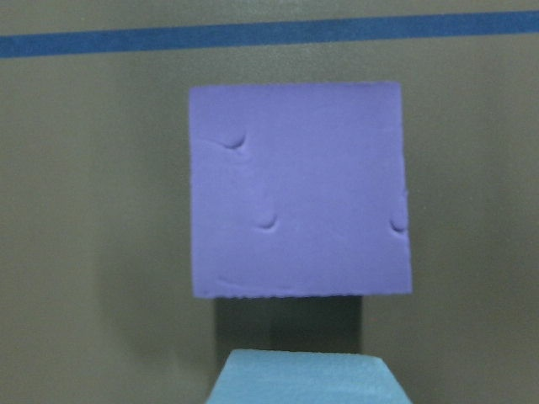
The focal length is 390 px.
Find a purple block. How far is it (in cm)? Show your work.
Position in the image: (300, 212)
Edge pixels: (191, 192), (405, 188)
Span in pixels = √((405 − 191)² + (192 − 188)²) = 214 px
Actual span ≈ 6.0 cm
Depth = focal length × actual span / span in pixels = 390 × 6.0 / 214 = 10.9 cm
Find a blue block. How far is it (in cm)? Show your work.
Position in the image: (255, 376)
Edge pixels: (219, 377), (393, 377)
Span in pixels = 393 − 219 = 174 px
Actual span ≈ 5.6 cm
Depth = focal length × actual span / span in pixels = 390 × 5.6 / 174 = 12.6 cm
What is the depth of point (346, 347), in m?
0.167
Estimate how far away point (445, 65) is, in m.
0.171
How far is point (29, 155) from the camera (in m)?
0.173
